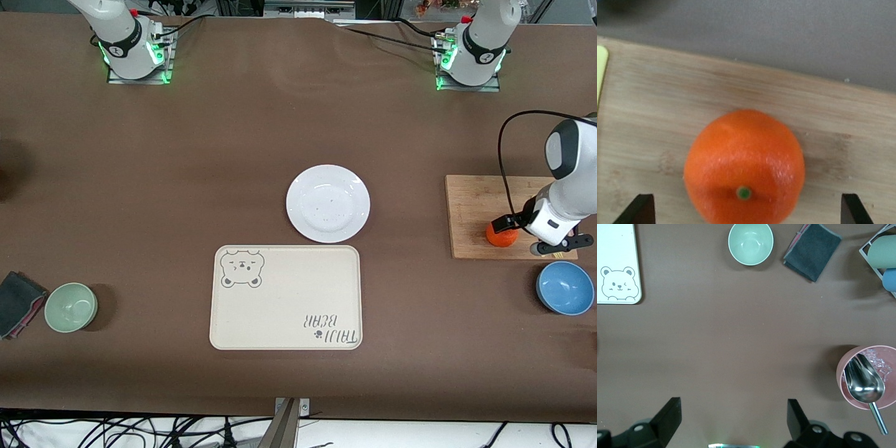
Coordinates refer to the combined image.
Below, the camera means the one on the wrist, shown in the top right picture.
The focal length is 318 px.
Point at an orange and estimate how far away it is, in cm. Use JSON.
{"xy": [743, 170], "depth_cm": 17.3}
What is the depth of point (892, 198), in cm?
23.5
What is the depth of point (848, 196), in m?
0.145
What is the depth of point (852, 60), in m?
0.234
